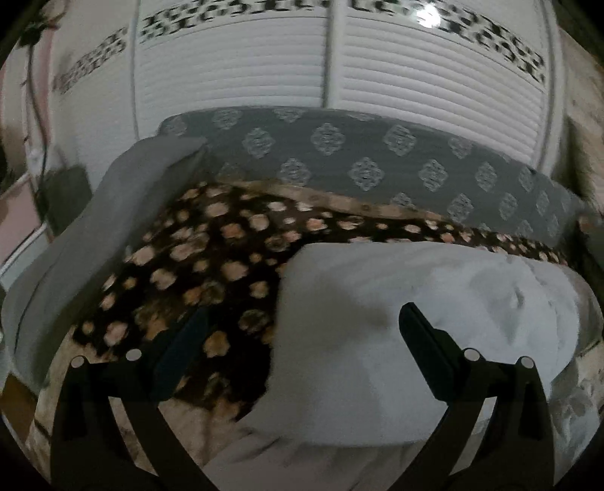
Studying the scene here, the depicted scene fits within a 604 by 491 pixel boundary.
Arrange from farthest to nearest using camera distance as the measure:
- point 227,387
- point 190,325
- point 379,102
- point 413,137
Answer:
1. point 379,102
2. point 413,137
3. point 227,387
4. point 190,325

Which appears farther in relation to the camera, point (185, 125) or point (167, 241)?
point (185, 125)

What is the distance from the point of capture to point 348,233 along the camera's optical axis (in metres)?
0.46

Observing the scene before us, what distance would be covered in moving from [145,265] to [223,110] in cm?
46.1

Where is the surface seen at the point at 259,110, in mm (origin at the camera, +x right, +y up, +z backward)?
(-107, 347, -534)

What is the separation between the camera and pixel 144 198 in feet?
1.30

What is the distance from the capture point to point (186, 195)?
1.615ft

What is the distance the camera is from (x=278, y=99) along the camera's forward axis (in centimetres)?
77.2

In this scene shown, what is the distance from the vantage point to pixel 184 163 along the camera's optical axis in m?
0.49

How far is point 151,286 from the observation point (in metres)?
0.31

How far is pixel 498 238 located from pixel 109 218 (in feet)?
3.07

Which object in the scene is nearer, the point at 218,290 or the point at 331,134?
the point at 218,290

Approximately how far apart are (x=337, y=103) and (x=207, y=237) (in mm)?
682

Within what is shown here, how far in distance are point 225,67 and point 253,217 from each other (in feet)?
2.40

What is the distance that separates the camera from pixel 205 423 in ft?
0.58

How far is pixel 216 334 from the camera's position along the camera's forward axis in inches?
10.89

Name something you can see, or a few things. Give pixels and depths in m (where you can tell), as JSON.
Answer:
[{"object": "dark floral blanket", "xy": [211, 249], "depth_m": 0.389}, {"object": "pale white fabric garment", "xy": [377, 340]}]

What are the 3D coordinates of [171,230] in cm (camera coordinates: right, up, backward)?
(-25.5, 2.7, -41.2)
